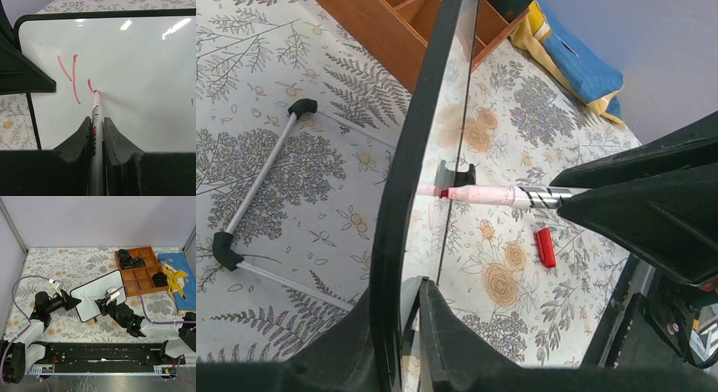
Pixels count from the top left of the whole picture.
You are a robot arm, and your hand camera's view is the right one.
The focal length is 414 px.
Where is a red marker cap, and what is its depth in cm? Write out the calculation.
Pixel: (545, 247)
Edges: (542, 229), (549, 267)
Apparent span = sqrt((549 - 542)**2 + (267 - 229)**2) = 39 px
Real span ~ 3.9 cm
Distance from the camera = focal length * real span / apparent span = 414 * 3.9 / 39 = 41.4 cm
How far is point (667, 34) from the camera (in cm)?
65.7
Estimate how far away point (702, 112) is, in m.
0.68
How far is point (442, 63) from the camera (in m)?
0.10
